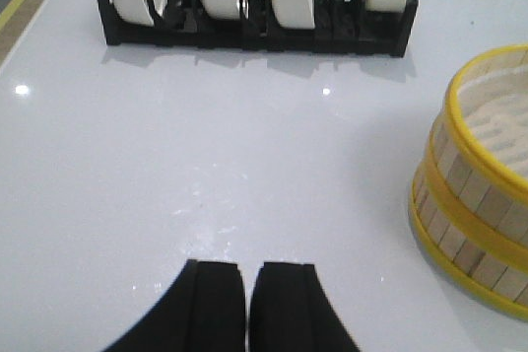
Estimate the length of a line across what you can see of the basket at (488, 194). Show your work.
Physical span ≈ 20.4 cm
Edges: (486, 52), (486, 302)
Span in pixels = 302 - 52 = 250 px
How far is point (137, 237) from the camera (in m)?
0.45
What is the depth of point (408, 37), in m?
0.63
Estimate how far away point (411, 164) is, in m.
0.52
